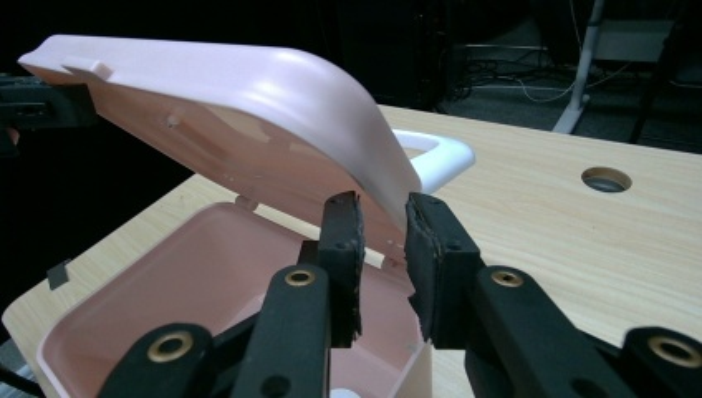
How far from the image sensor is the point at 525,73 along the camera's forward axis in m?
2.043

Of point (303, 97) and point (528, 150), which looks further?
point (528, 150)

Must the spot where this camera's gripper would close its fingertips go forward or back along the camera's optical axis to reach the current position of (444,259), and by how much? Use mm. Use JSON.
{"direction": "back", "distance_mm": 39}

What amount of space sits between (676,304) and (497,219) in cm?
16.3

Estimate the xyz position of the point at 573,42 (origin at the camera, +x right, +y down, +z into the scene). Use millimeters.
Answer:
(1141, -797, 1824)

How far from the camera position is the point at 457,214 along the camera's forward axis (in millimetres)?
421

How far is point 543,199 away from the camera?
1.357 ft

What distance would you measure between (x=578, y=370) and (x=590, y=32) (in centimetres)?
176.6

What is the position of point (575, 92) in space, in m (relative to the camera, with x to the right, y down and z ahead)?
(0.996, -0.471, 1.583)

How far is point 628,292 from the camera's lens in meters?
0.313

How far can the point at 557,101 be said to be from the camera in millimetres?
1759

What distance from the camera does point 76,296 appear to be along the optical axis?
431 millimetres

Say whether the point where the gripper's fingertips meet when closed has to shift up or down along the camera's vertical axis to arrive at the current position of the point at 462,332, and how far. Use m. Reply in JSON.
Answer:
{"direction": "down", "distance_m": 0.023}

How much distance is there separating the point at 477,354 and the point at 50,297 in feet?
1.783

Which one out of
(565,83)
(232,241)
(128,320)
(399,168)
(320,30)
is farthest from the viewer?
(565,83)

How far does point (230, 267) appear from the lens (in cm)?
33.8

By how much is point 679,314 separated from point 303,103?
36.6cm

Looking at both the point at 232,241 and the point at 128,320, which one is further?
the point at 232,241

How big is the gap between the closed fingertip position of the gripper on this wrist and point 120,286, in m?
0.239

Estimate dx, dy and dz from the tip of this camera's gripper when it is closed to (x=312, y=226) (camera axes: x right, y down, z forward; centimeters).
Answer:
(-5.6, 2.8, 33.3)

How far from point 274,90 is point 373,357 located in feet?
0.912

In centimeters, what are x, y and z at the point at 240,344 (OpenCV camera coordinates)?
(-2.0, 2.7, 6.6)

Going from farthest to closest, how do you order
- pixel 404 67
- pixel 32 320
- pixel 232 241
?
pixel 404 67 > pixel 32 320 > pixel 232 241

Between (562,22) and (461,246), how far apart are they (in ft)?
7.231

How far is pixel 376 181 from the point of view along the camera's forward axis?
0.098 meters

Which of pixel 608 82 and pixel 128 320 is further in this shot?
pixel 608 82

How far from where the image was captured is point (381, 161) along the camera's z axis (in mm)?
99
